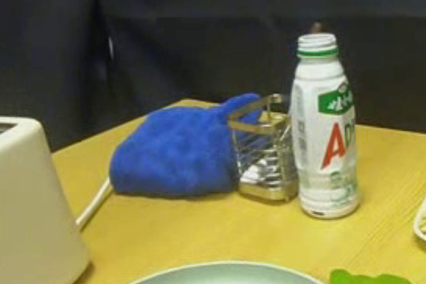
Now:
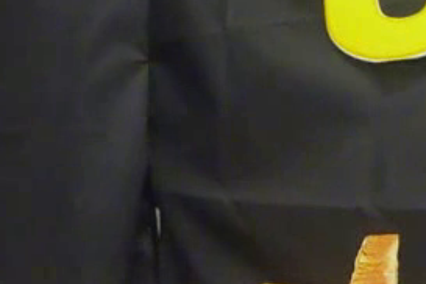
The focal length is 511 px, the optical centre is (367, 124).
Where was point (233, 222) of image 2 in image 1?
[158, 39]
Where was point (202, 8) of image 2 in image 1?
out of view
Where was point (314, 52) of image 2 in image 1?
out of view
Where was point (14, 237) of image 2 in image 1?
out of view
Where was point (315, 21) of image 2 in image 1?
out of view
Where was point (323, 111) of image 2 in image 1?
out of view
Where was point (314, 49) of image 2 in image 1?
out of view
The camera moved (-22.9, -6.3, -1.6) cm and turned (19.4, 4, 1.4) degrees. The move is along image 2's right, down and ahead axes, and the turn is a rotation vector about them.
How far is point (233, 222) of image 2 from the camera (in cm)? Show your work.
Same point in image 1: (158, 39)
Lens distortion: too large to triangulate
Depth ~ 97.5 cm
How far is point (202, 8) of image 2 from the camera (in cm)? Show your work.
Same point in image 1: out of view, so can't triangulate
Depth ~ 101.1 cm
